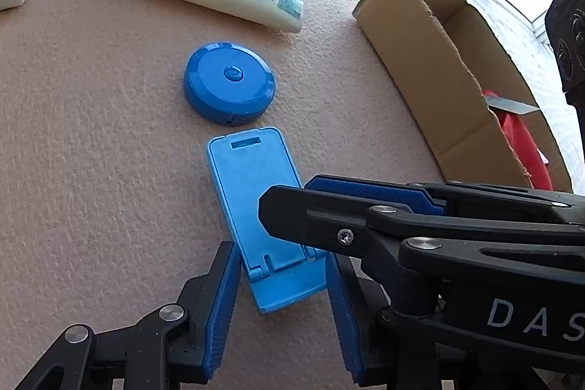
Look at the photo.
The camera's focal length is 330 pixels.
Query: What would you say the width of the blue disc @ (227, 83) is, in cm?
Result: 4.8 cm, roughly.
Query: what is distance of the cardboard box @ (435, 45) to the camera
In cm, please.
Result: Around 20.6 cm.
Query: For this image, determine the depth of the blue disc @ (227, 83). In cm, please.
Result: I'd estimate 16.1 cm.
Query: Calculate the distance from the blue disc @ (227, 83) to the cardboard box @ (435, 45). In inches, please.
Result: Around 6.0 in.
